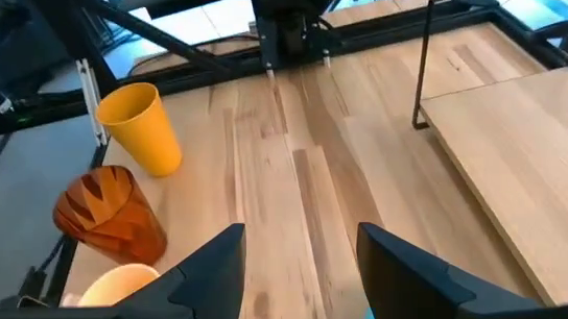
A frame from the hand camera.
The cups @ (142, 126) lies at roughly 0.44 meters from the camera.
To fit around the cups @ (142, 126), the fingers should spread 0.08 meters.
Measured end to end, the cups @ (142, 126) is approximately 0.14 meters.
